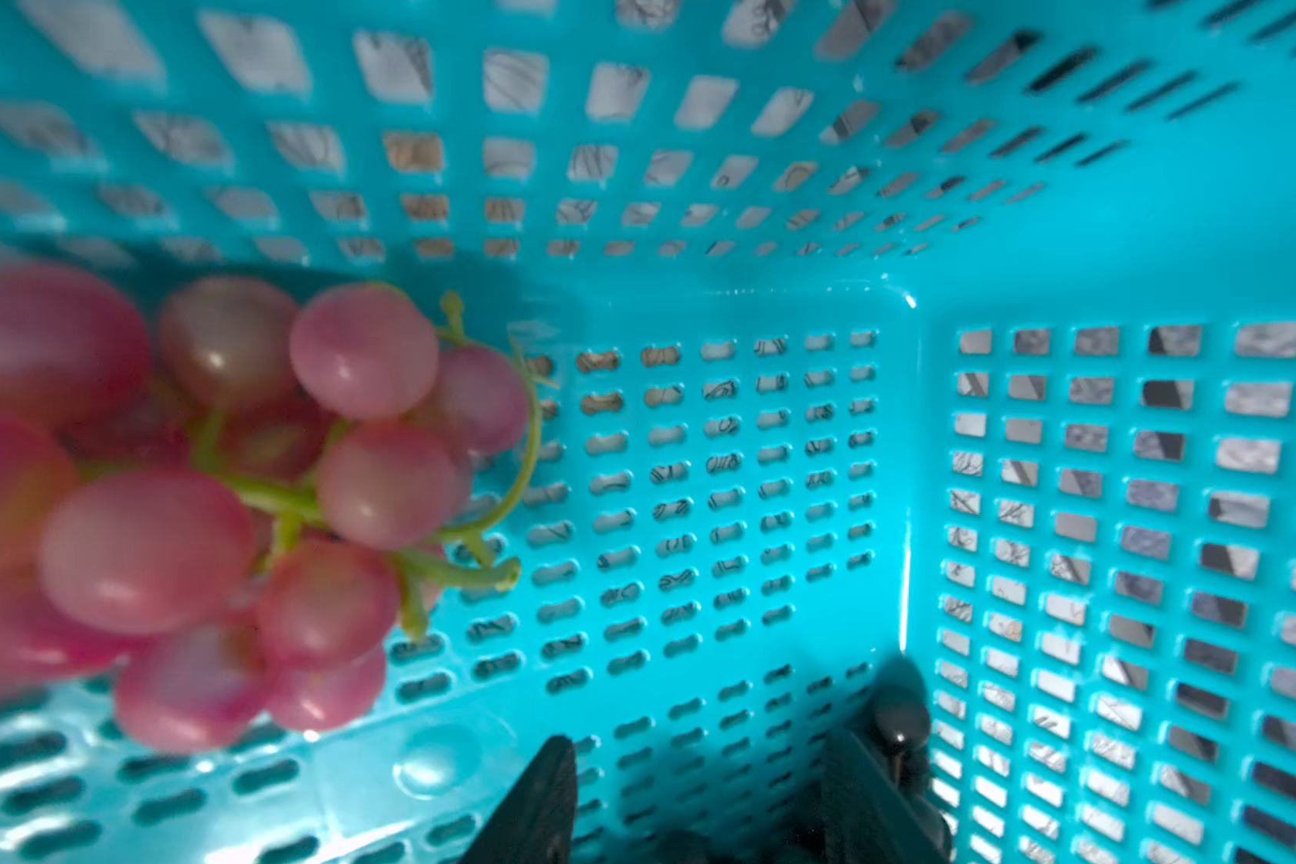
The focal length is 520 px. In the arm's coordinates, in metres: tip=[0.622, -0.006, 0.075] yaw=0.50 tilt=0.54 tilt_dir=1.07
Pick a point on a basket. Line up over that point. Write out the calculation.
Basket: pixel (1147, 200)
Where the gripper would land: (617, 643)
Gap right in the image ≈ 0.085 m
Gap up in the image ≈ 0.094 m
Image right, in the arm's axes = (cos(yaw), sin(yaw)) = (cos(0.50), sin(0.50)) = (0.878, 0.479)
Image up, in the arm's axes = (-sin(yaw), cos(yaw)) = (-0.479, 0.878)
Move = gap right × image right + gap up × image up = 0.085 × (0.878, 0.479) + 0.094 × (-0.479, 0.878) = (0.030, 0.123) m
Goal = tip + move = (0.622, -0.006) + (0.030, 0.123) = (0.652, 0.117) m
Distance to move = √(0.030² + 0.123²) = 0.127 m
Lined up before the move (within 0.02 m)? 0.127 ≥ 0.02, so no
